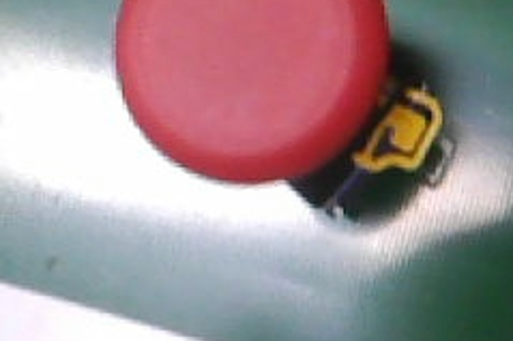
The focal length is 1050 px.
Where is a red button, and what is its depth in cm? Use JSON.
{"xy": [254, 35], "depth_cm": 14.0}
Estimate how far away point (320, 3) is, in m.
0.14
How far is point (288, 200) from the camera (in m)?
0.21
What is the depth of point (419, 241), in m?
0.21
